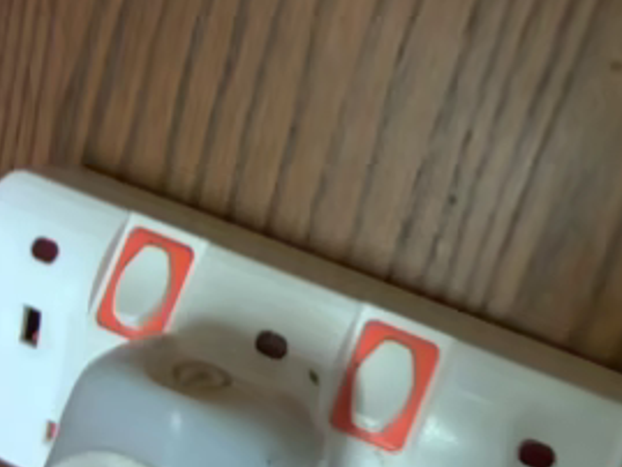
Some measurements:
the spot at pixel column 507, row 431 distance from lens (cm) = 13
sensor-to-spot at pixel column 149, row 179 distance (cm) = 19
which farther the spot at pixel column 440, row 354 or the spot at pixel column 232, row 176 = spot at pixel column 232, row 176
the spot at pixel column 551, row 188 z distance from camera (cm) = 14
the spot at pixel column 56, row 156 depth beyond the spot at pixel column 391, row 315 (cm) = 5
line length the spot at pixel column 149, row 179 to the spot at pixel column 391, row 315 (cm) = 7
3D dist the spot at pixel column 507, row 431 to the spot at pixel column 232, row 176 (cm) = 8
